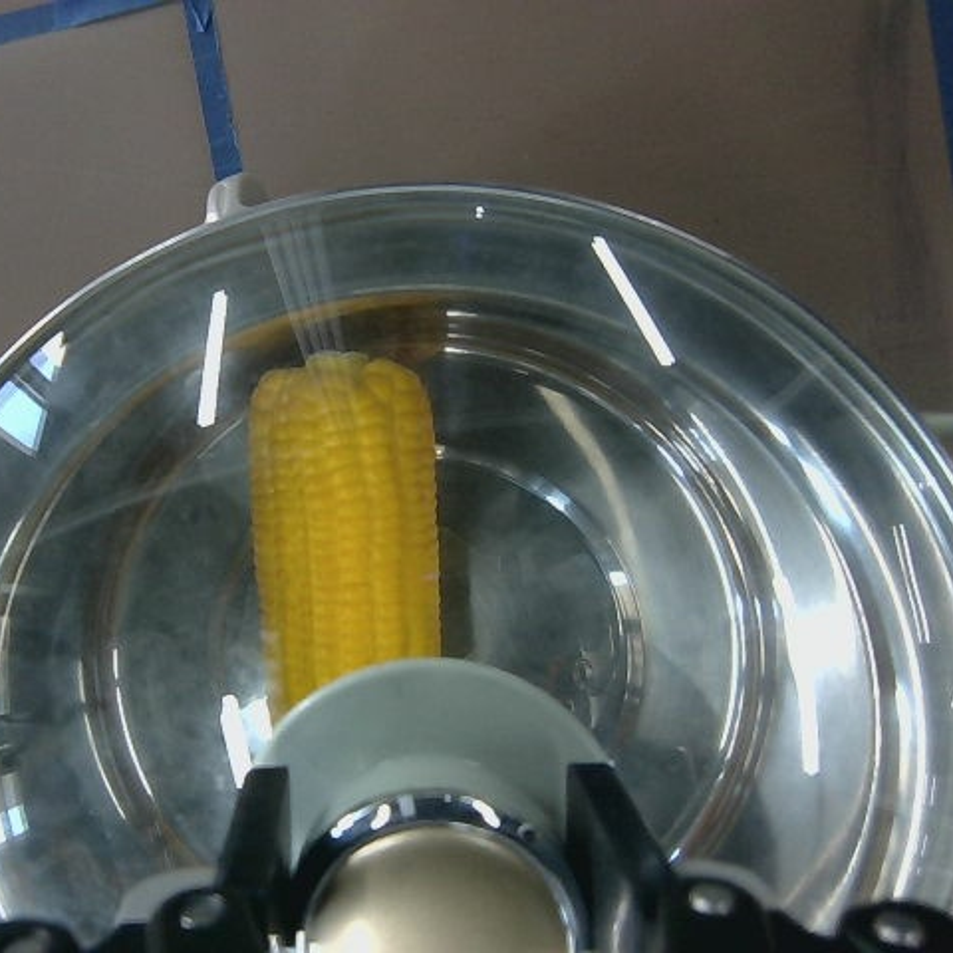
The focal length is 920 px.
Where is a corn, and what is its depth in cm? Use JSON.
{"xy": [338, 425], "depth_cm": 22.5}
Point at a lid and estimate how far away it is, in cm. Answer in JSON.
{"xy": [707, 537], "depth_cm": 23.6}
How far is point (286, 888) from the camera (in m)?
0.14
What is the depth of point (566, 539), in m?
0.28
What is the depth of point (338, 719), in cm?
14.7
